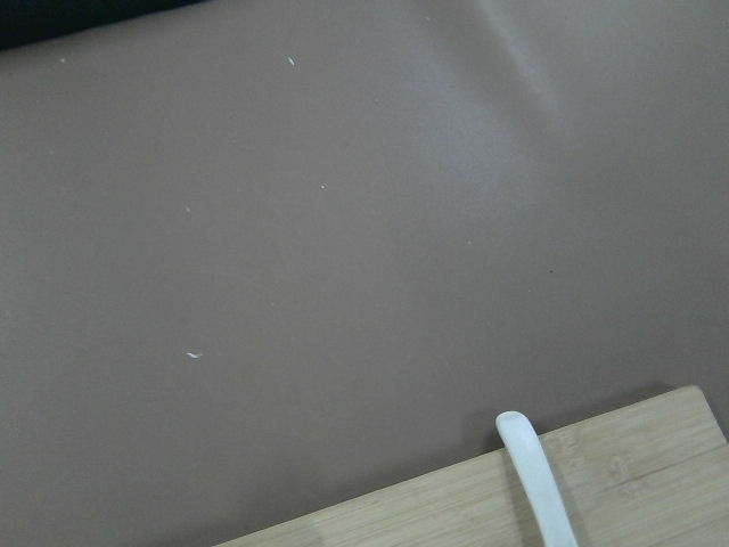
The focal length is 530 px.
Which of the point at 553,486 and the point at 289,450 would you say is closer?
the point at 553,486

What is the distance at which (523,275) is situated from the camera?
33.1cm

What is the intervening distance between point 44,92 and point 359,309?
267 millimetres

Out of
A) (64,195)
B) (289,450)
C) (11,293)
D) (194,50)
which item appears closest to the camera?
(289,450)

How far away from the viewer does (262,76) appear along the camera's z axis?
0.377 metres

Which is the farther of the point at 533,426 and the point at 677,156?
the point at 677,156

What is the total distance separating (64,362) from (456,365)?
224 mm

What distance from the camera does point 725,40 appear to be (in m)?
0.408

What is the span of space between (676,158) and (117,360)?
38.5cm

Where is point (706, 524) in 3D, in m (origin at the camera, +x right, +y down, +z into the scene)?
(0.173, 0.126, 0.266)

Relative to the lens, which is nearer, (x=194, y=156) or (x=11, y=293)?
(x=11, y=293)

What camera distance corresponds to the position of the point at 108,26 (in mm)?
389

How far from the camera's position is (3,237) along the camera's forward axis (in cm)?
32.7

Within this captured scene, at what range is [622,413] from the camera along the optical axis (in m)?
0.287

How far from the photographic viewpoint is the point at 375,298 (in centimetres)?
32.2

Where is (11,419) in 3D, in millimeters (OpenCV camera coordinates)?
(-193, 78, 289)

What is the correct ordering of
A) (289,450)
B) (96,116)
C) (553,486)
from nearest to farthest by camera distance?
(553,486) → (289,450) → (96,116)

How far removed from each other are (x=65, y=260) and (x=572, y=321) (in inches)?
12.23

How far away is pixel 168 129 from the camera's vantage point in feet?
1.176

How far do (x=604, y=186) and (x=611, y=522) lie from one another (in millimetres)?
209

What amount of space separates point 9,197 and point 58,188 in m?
0.030

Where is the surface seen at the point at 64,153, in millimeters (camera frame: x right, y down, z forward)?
(-198, -81, 349)

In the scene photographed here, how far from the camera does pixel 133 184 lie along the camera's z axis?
343 millimetres
